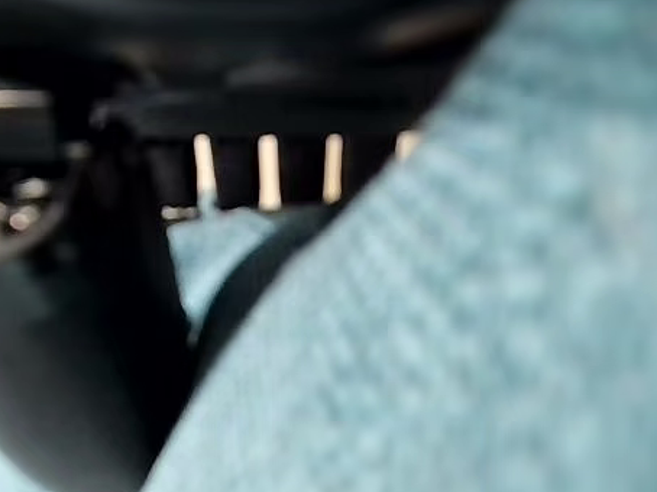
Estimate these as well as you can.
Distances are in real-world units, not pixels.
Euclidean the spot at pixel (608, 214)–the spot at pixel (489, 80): 23 mm
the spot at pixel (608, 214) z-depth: 55 mm
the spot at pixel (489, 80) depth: 61 mm
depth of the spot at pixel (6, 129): 58 mm
